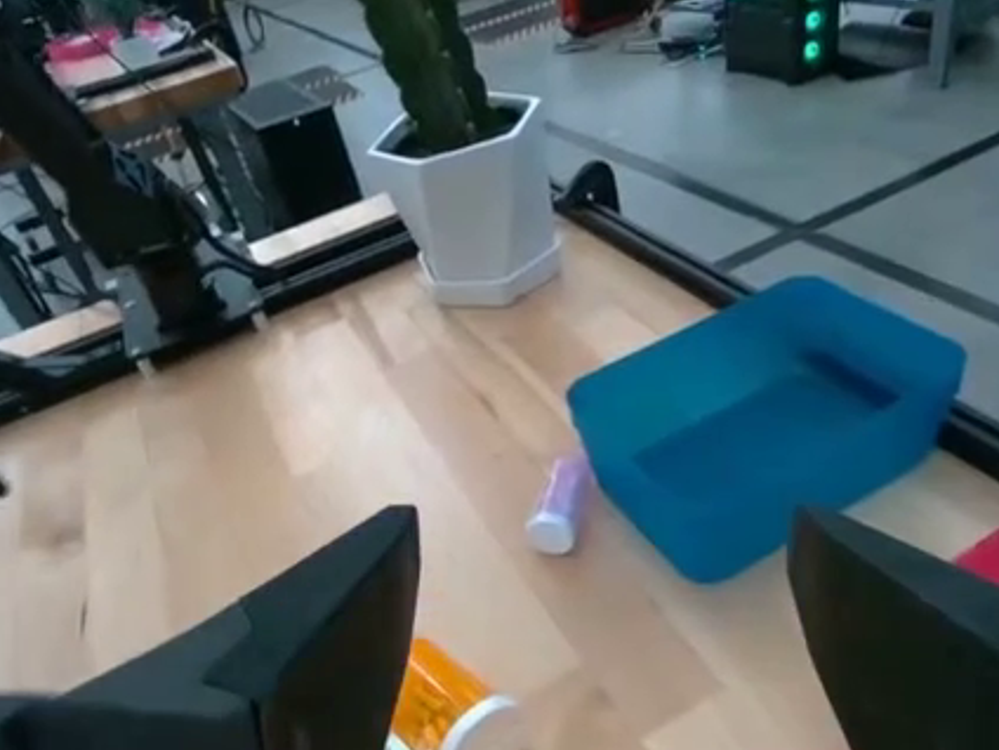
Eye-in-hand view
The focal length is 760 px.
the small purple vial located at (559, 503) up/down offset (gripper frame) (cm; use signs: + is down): 14
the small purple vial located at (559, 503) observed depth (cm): 43
